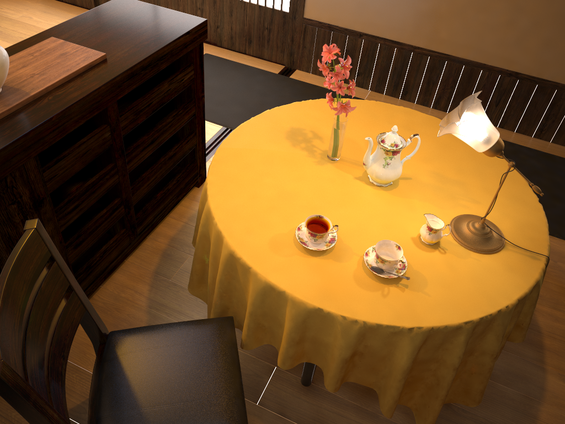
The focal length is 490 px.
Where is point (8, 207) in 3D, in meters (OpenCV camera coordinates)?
(-0.88, 0.03, 1.57)

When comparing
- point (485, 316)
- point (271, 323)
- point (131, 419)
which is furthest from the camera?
point (271, 323)

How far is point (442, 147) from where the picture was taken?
215 cm

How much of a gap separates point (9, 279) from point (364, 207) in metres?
1.17

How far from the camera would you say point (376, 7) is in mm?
3521

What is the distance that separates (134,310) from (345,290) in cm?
112

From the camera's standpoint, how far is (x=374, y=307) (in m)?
1.47

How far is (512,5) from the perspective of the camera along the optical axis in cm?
316

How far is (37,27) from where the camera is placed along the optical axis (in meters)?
4.25

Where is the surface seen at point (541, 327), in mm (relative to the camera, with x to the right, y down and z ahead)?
(1232, 614, 2326)

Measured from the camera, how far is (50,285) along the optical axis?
1.31m

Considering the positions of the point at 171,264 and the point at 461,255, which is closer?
the point at 461,255

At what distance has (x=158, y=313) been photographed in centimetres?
220

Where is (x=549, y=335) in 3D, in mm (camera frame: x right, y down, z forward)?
(1250, 647, 2291)

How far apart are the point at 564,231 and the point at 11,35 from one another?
173 inches

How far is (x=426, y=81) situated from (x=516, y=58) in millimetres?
619

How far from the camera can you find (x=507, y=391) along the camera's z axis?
2.06 m

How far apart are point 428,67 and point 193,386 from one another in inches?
117

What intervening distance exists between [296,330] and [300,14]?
291 cm

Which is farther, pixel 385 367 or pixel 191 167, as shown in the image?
pixel 191 167

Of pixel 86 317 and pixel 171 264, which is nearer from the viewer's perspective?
pixel 86 317

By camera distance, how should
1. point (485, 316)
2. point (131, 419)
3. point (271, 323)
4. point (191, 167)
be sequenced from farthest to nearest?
point (191, 167)
point (271, 323)
point (485, 316)
point (131, 419)

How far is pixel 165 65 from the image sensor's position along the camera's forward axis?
209 centimetres
